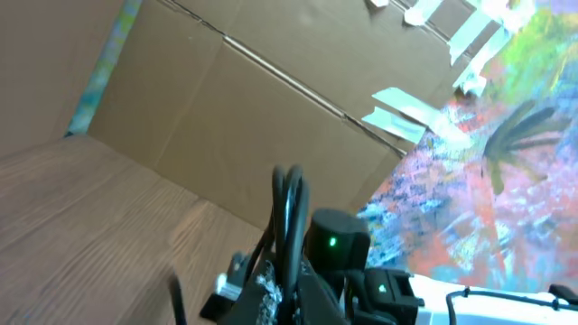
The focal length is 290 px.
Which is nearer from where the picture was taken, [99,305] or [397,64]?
[99,305]

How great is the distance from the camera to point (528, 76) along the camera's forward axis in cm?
77.3

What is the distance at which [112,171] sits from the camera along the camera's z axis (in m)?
0.75

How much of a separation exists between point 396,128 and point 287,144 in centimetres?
30.2

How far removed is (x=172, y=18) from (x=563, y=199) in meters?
1.23

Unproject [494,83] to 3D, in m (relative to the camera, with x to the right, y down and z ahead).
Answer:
(0.548, -0.213, 0.778)

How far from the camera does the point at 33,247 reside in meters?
0.48

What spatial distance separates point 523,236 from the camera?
93.3 centimetres

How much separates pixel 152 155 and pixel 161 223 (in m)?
0.24

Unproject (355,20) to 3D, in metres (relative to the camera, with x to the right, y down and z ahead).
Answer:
(0.161, -0.350, 0.717)

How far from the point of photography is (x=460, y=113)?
805 millimetres

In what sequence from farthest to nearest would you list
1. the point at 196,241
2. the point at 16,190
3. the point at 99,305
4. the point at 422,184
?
1. the point at 422,184
2. the point at 196,241
3. the point at 16,190
4. the point at 99,305

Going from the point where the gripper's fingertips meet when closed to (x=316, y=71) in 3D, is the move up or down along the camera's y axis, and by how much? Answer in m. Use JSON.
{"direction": "up", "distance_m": 0.270}

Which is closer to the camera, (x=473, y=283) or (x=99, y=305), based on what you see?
(x=99, y=305)

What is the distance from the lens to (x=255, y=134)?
82.0 centimetres

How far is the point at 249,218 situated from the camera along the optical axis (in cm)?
90.7

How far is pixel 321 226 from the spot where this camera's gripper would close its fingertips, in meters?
0.23

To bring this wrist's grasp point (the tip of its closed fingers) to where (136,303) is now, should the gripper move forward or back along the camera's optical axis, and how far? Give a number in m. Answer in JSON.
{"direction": "forward", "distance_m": 0.403}

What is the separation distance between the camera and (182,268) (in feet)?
2.03

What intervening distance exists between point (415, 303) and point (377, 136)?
0.56 m

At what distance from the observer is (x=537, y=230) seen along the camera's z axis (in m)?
0.92

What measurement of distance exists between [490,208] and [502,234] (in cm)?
10.9

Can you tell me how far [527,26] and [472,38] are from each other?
146mm

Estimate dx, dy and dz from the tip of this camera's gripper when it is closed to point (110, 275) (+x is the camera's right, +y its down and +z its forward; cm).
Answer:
(-31.6, 16.6, 41.9)

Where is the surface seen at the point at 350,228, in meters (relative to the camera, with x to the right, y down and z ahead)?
(0.068, 0.074, 0.329)

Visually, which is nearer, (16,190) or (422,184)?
(16,190)

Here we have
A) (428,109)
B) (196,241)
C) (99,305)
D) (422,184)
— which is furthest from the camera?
(422,184)
